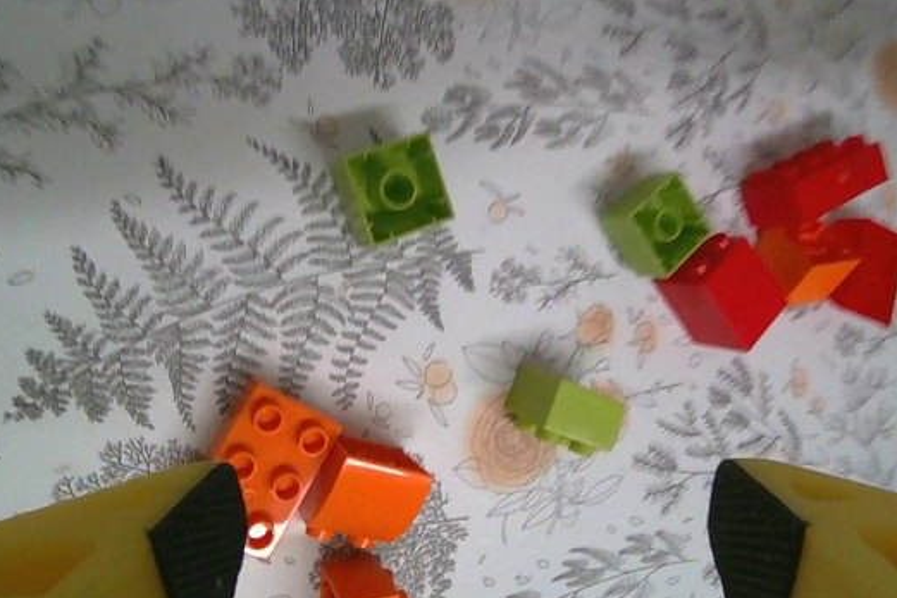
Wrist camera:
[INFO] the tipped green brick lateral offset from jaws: right by 0.03 m
